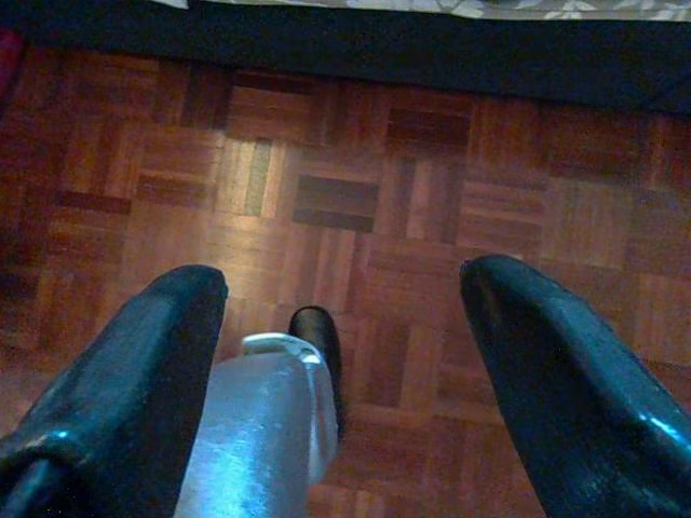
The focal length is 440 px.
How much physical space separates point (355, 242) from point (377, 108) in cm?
20.9

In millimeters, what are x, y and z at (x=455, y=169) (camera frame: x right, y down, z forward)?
(170, -134, 669)

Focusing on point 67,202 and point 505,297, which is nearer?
point 505,297

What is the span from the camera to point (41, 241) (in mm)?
692

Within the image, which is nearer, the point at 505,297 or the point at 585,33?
the point at 505,297

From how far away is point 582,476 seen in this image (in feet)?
0.200

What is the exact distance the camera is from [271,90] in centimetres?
68.0

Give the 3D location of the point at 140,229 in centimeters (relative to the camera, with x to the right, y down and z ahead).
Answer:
(-31.7, -4.3, 68.0)

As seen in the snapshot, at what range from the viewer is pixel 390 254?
66.6 centimetres

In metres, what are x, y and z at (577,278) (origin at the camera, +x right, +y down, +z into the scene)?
(0.357, 0.033, 0.668)

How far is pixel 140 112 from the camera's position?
2.251 feet

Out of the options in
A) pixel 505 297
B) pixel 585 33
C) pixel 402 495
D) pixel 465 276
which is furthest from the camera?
pixel 402 495

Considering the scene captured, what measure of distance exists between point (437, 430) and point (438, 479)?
72 mm

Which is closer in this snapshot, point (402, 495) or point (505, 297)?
point (505, 297)

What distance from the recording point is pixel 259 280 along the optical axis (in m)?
0.670

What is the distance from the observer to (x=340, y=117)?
2.204 ft

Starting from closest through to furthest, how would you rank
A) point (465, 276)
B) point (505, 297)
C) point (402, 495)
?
point (505, 297)
point (465, 276)
point (402, 495)

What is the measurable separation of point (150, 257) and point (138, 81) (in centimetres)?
28.0

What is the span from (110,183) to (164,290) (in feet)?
2.321

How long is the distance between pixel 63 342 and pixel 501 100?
77.9 centimetres

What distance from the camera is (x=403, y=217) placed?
2.192 ft

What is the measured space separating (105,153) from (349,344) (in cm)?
48.7

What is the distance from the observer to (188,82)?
2.244 ft
